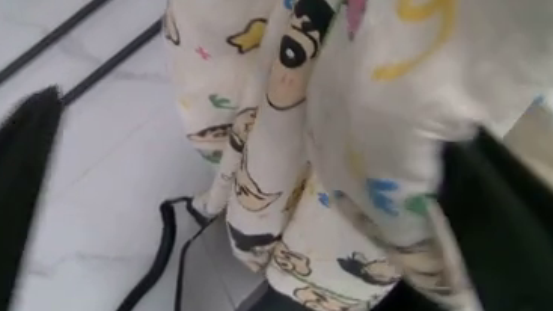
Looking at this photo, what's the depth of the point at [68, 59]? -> Roughly 956 mm.
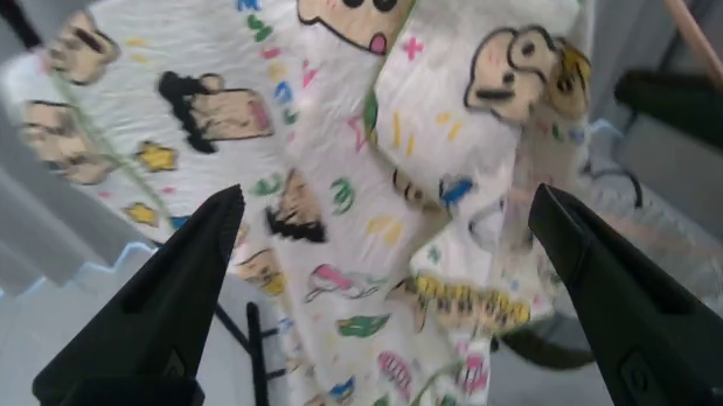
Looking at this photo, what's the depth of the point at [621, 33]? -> Roughly 1561 mm.
